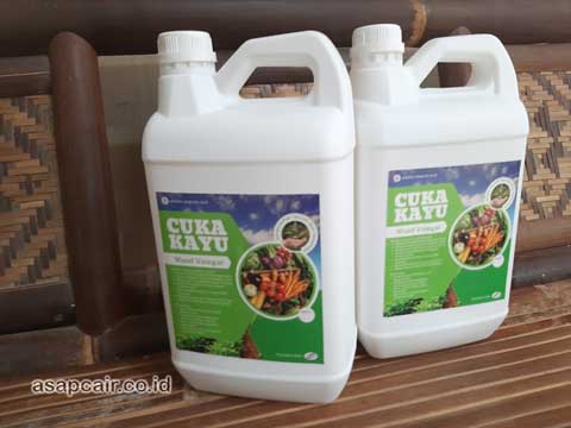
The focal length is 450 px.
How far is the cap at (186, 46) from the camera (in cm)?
39.6
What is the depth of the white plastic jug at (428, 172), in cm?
48.9
